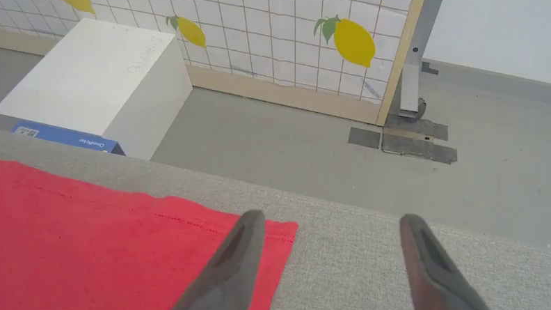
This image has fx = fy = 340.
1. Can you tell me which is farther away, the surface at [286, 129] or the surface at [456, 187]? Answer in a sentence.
The surface at [286, 129] is further away.
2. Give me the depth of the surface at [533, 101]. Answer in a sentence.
The depth is 0.814 m.
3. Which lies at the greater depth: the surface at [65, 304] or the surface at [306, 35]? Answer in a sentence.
The surface at [306, 35] is the more distant one.
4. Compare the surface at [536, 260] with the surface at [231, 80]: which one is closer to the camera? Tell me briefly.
the surface at [536, 260]
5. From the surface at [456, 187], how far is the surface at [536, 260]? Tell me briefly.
Approximately 0.477 m.
